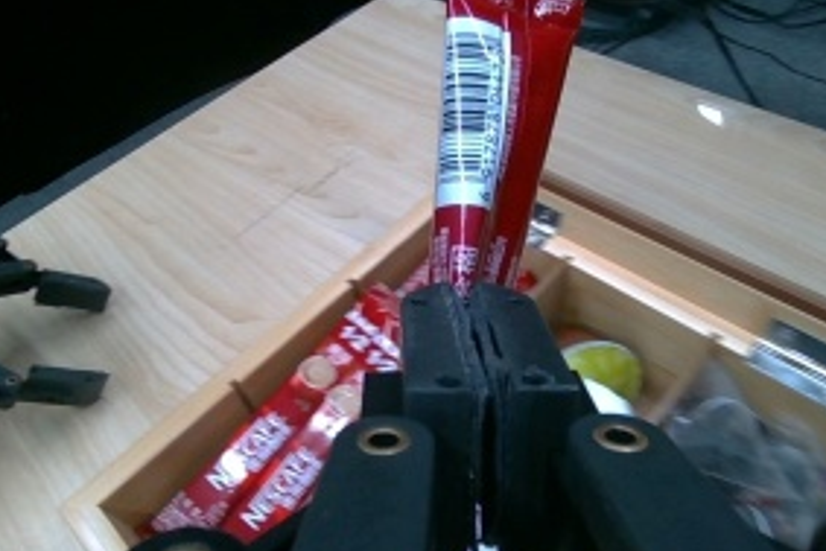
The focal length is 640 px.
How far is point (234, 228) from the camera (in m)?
0.434
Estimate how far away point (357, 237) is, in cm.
41.2
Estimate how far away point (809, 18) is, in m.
1.580
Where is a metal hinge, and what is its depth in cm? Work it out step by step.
Location: (798, 360)
Edge pixels: (799, 392), (824, 343)
Apparent size = sqrt((824 - 799)^2 + (392 - 343)^2) = 55 px
Physical size ≈ 2.1 cm
Depth = focal length * physical size / apparent size = 640 * 2.1 / 55 = 24.4 cm
